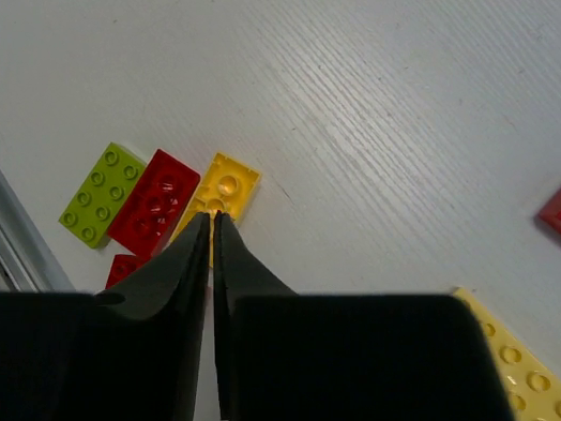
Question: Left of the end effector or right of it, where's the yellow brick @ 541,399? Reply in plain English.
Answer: In the photo, the yellow brick @ 541,399 is found to the right of the gripper.

